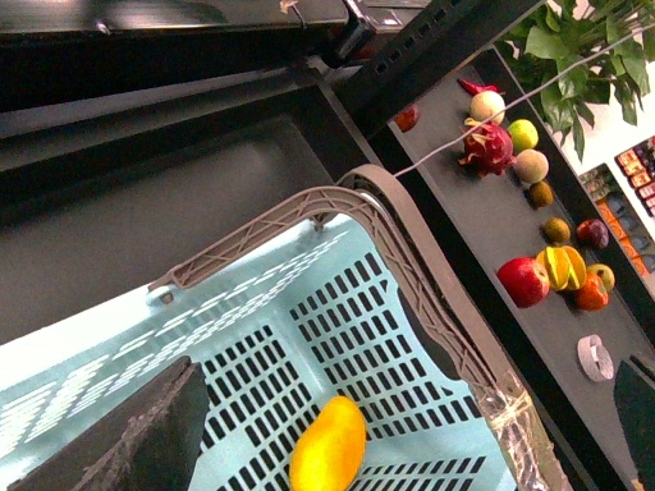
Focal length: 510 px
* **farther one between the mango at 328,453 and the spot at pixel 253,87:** the spot at pixel 253,87
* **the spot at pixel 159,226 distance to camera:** 55.5 centimetres
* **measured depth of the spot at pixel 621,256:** 139.2 centimetres
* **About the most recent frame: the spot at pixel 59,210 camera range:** 49.3 centimetres
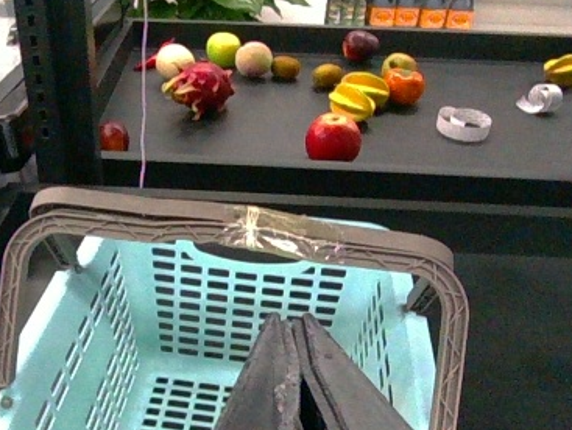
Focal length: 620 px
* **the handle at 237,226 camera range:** 37.0 centimetres
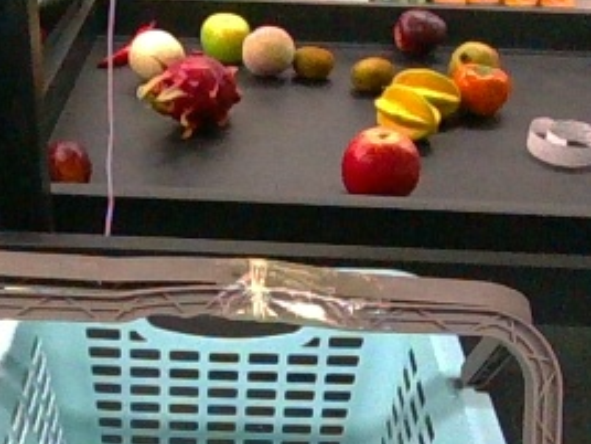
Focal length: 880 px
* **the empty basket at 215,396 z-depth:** 63.4 centimetres
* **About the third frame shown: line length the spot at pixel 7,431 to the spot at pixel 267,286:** 20.6 centimetres
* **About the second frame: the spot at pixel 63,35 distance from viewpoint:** 77.1 centimetres
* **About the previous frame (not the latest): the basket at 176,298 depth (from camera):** 64.1 centimetres
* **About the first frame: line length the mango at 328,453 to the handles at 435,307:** 30.7 centimetres
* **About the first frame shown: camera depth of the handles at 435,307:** 24.9 centimetres
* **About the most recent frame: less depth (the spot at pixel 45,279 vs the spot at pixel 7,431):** the spot at pixel 45,279
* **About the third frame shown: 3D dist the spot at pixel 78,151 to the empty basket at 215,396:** 52.6 centimetres
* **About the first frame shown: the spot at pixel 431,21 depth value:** 63.6 centimetres
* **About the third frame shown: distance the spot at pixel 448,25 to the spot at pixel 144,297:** 135.7 centimetres
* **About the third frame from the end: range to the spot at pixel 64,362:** 24.5 centimetres
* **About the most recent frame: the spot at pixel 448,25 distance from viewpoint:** 162.5 centimetres
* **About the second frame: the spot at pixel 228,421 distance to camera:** 7.3 centimetres
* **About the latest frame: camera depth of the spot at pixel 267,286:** 37.0 centimetres
